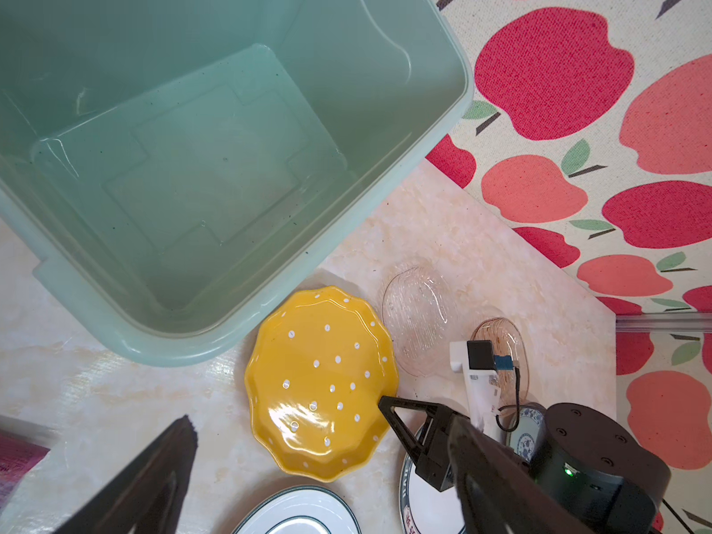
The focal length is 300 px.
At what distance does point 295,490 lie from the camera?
31.7cm

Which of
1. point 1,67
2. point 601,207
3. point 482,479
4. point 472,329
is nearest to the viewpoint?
point 482,479

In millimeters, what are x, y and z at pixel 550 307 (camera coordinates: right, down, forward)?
(404, 80, 686)

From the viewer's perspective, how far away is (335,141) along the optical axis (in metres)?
0.437

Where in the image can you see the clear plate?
(414,305)

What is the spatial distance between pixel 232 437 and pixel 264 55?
1.475 feet

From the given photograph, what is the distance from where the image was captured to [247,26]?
1.139ft

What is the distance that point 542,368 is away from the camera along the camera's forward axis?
0.634 meters

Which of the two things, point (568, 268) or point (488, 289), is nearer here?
point (488, 289)

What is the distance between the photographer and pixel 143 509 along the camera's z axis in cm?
6.5

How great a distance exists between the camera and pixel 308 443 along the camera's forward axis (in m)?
0.342

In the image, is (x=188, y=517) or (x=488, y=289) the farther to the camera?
(x=488, y=289)

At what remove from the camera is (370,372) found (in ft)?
1.306

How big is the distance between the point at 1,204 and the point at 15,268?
0.201 meters

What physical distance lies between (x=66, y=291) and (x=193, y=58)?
0.322 meters

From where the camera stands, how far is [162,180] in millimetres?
302

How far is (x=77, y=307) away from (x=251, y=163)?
0.285 metres

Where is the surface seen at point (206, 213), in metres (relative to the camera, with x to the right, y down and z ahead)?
(-0.171, -0.057, 0.321)
